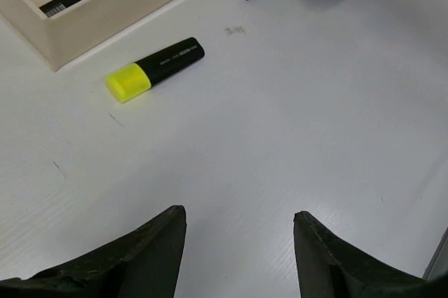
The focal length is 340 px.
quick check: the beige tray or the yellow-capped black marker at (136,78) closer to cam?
The beige tray
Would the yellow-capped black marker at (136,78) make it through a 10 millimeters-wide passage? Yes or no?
No
